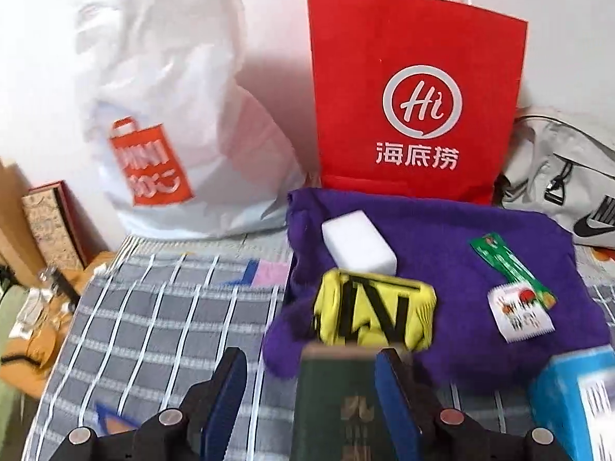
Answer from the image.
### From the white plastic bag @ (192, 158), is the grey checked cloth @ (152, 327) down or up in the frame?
Down

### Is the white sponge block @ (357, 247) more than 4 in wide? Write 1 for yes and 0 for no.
0

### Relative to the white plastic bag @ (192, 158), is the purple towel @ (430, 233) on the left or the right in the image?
Right

